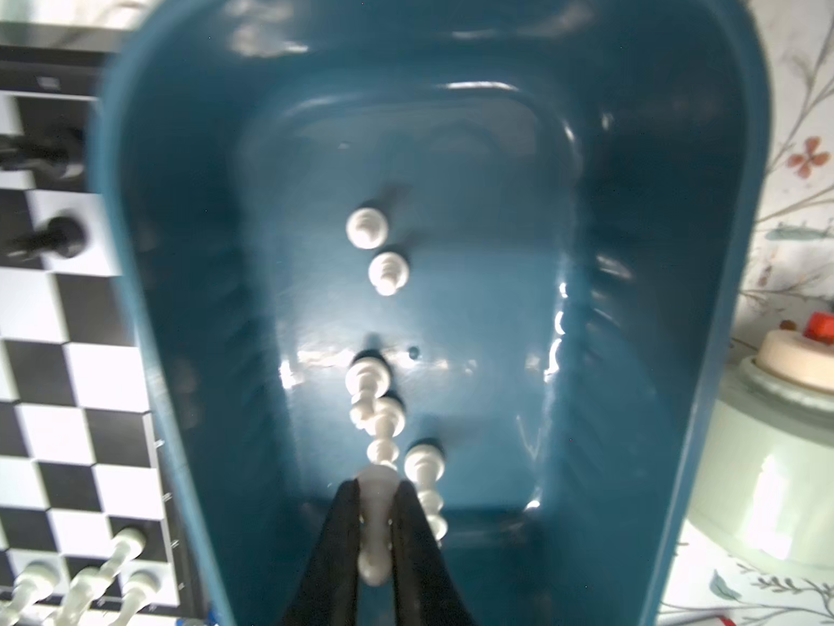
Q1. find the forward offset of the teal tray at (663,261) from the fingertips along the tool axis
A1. Approx. 3.9 cm

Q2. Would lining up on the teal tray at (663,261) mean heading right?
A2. Yep

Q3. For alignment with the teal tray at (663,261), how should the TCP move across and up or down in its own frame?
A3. 8.8 cm to the right / 4.7 cm up

